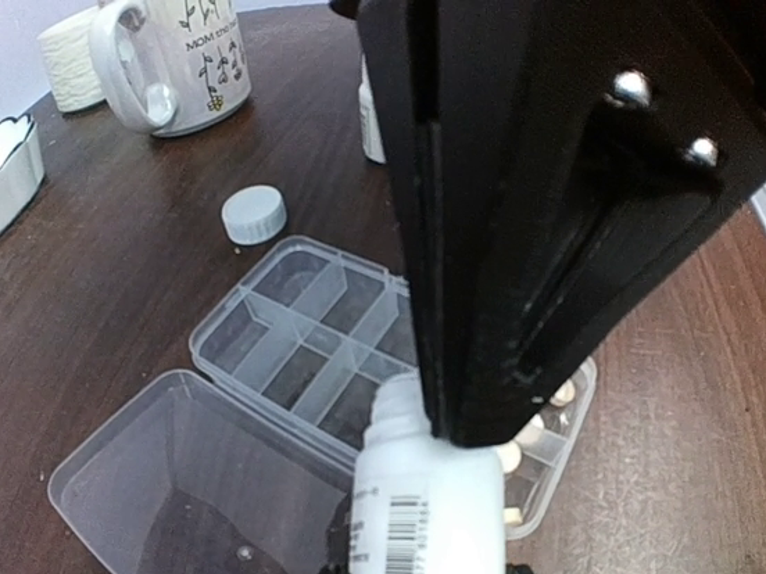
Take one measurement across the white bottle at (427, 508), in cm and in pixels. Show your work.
Real size ≈ 2.9 cm
Edge pixels: (353, 508), (503, 508)
Size in the image = 503 - 353 = 150 px
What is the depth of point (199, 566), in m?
0.122
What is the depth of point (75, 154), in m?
0.275
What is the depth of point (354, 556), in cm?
8.2
